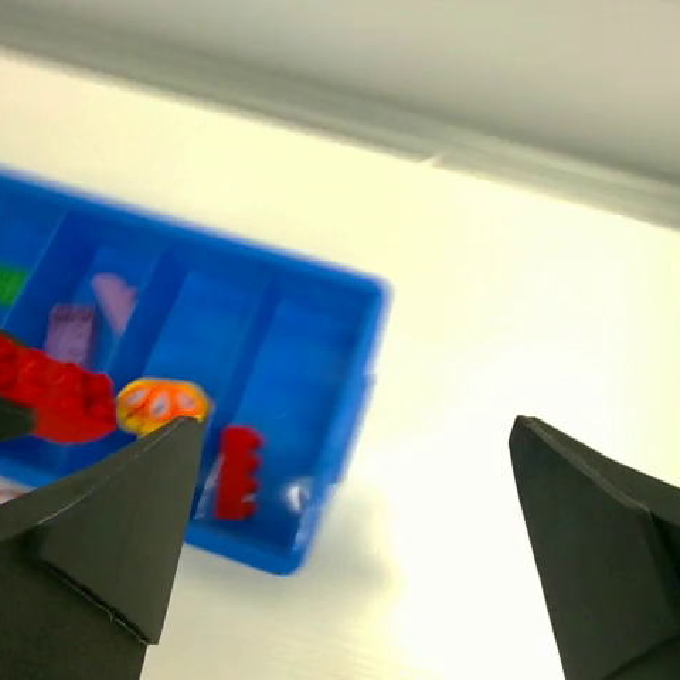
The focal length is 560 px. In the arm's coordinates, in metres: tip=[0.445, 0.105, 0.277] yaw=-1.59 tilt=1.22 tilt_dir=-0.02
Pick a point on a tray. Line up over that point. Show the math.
Tray: at (326, 353)
Going straight down, the gripper lands at: (353, 513)
Offset right in the picture ≈ -0.021 m
Offset up in the picture ≈ 0.124 m
Picture right, in the arm's axes = (cos(yaw), sin(yaw)) = (cos(-1.59), sin(-1.59)) = (-0.019, -1.000)
Picture up, in the arm's axes = (-sin(yaw), cos(yaw)) = (1.000, -0.019)
Move = offset right * picture right + offset up * picture up = -0.021 * (-0.019, -1.000) + 0.124 * (1.000, -0.019) = (0.124, 0.019) m
Target = tip + move = (0.445, 0.105) + (0.124, 0.019) = (0.569, 0.124) m
Distance to move = sqrt(0.124^2 + 0.019^2) = 0.125 m
Lined up before moving (within 0.02 m)? 0.125 >= 0.02, so no
